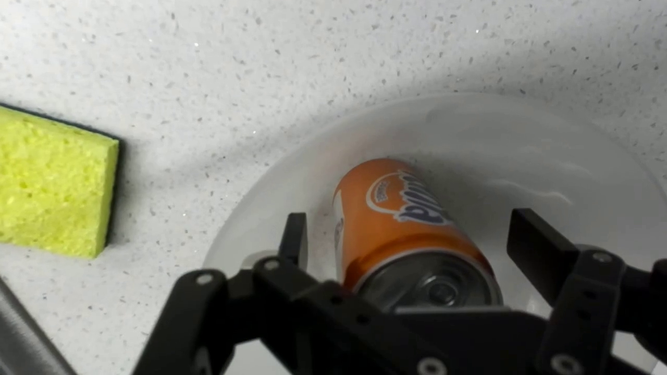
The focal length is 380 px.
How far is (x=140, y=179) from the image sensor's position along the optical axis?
0.214 meters

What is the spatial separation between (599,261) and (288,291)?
0.308 ft

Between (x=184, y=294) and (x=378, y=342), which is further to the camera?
(x=184, y=294)

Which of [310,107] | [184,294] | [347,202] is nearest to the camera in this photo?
[184,294]

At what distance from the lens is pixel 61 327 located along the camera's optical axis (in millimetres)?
247

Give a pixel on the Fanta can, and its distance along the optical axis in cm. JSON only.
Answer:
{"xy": [396, 218], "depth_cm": 14.6}

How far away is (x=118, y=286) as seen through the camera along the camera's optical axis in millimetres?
238

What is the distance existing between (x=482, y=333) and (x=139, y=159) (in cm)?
19.3

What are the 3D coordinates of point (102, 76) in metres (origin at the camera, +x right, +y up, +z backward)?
(-0.118, 0.056, -0.194)

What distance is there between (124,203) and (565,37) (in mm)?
256

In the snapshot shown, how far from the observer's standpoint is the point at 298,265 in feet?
0.423

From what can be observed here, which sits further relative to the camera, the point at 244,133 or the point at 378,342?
the point at 244,133

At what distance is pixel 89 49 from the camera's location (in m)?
0.189

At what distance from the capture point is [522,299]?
0.818 ft

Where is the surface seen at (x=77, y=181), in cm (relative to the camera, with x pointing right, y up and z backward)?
(-13.1, 0.3, -19.4)

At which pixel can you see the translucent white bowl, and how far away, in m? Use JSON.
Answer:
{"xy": [469, 123], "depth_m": 0.208}

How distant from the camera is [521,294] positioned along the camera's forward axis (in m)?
0.248

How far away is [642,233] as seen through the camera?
0.232m

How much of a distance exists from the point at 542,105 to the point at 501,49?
0.040m
